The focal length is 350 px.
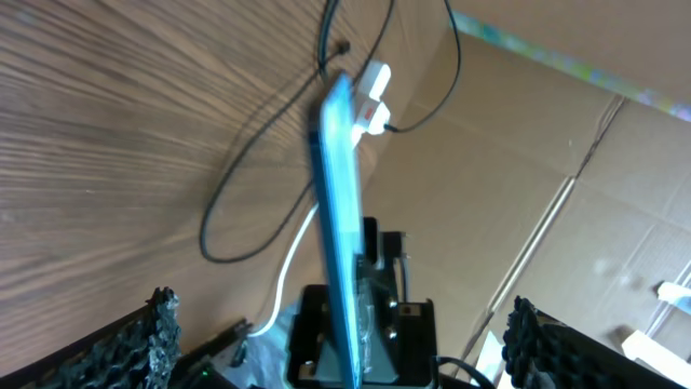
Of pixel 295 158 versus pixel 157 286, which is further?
pixel 295 158

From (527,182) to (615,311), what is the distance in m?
0.373

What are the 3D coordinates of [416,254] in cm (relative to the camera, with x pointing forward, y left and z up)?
(95.2, -18.9, -16.1)

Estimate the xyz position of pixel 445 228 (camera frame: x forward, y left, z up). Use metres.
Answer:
(0.926, -0.261, -0.088)

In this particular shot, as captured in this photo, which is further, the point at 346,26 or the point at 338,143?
the point at 346,26

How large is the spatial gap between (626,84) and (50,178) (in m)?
1.007

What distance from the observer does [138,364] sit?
3.16 inches

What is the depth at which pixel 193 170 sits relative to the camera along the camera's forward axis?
30.4 cm

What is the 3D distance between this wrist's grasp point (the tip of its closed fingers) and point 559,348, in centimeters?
5.1

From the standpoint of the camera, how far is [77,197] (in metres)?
0.219

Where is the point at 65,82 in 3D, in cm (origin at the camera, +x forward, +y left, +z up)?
(18.1, 14.7, 5.9)

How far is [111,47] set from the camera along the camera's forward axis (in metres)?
0.193

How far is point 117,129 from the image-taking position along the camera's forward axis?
0.220 m

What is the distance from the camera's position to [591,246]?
0.834 m

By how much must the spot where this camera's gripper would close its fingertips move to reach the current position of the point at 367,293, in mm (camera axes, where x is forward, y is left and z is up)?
(82, -12, -16)

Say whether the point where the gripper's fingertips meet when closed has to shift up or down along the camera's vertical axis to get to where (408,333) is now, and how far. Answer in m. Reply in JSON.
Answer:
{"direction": "down", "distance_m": 0.060}

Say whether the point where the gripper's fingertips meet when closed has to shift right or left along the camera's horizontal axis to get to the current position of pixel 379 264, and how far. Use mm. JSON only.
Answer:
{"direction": "right", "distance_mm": 26}

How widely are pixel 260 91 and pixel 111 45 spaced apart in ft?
0.492

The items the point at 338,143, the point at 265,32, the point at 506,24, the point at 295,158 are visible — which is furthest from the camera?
the point at 506,24

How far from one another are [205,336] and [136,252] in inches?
10.28

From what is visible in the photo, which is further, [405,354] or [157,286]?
[157,286]

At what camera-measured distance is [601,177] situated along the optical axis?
0.818m

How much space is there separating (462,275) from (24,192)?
901mm

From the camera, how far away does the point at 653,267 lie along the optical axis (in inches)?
31.81

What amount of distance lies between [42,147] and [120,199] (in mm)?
69

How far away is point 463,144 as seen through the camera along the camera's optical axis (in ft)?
2.957

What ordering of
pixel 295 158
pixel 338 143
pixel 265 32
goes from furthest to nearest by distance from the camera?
pixel 295 158
pixel 265 32
pixel 338 143
